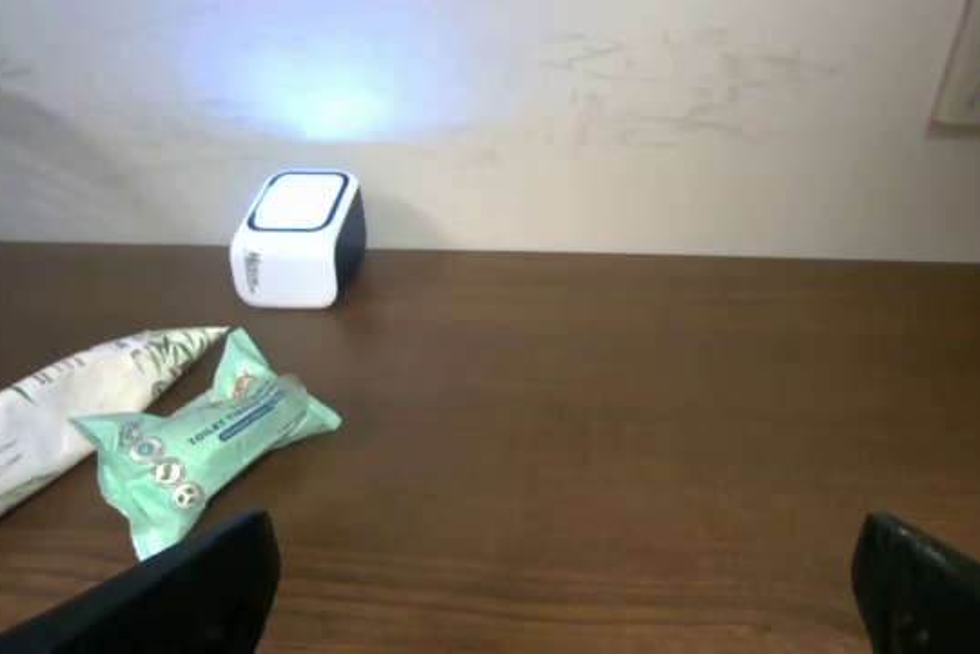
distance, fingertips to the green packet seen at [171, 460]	27.8 cm.
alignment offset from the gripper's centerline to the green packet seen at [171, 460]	19.6 cm left, then 11.1 cm down.
